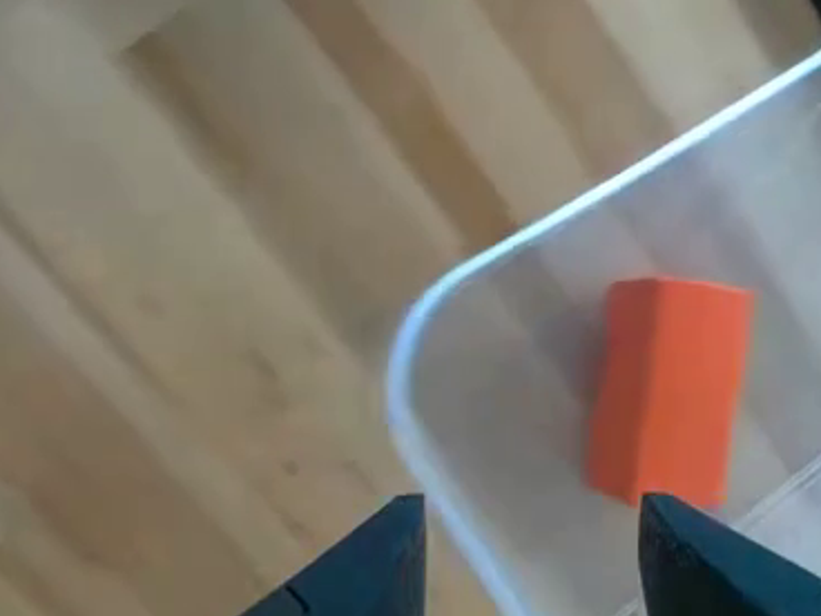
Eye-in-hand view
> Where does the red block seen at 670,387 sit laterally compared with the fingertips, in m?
The lateral move that lines the hand up with the red block seen at 670,387 is 0.042 meters right.
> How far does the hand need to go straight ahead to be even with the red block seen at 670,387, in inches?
The approach-axis offset between the TCP and the red block seen at 670,387 is 3.4 inches.
